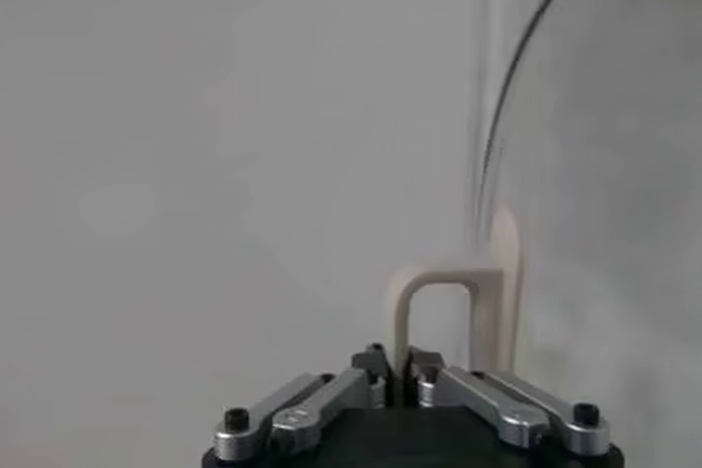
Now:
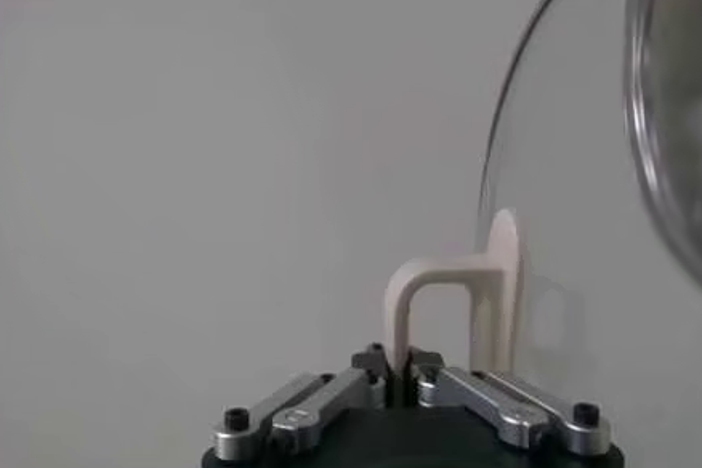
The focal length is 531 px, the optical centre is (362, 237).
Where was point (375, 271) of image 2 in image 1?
[69, 88]
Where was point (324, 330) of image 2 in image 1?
[17, 161]
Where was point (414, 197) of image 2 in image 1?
[104, 0]
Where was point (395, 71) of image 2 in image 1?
out of view
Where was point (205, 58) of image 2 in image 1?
out of view
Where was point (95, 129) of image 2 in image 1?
out of view
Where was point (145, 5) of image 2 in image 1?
out of view
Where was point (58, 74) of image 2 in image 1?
out of view
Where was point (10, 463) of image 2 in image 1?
out of view
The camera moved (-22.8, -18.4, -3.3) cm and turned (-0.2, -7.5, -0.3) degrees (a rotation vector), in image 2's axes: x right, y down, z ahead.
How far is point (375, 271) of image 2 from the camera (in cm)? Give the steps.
In image 1: (69, 88)
Lens distortion: small
Corrected for the turn = (69, 88) rotated by (0.2, 7.5, 0.3) degrees = (155, 94)
Disparity in x = 155 - 375 = -220 px
Pixels from centre = 155 - 362 = -207 px
Depth = (focal length · move right - pixels from centre · move ahead) / disparity = (531 · (-22.8) - (-207) · (-3.3)) / (-220) = (-12106.8 - 683.1) / (-220) = -12789.9 / (-220) = 58.1 cm
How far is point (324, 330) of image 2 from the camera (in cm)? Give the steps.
In image 1: (17, 161)
Lens distortion: small
Corrected for the turn = (17, 161) rotated by (0.2, 7.5, 0.3) degrees = (109, 163)
Disparity in x = 109 - 324 = -215 px
Pixels from centre = 109 - 362 = -253 px
Depth = (focal length · move right - pixels from centre · move ahead) / disparity = (531 · (-22.8) - (-253) · (-3.3)) / (-215) = (-12106.8 - 834.9) / (-215) = -12941.7 / (-215) = 60.2 cm
